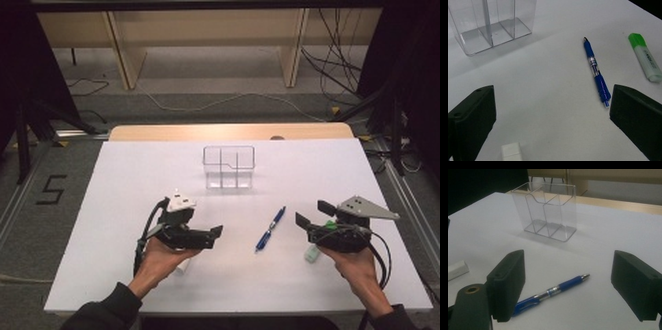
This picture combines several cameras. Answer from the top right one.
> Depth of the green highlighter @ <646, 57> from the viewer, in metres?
0.276 m
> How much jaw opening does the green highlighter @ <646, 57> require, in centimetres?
2.6 cm
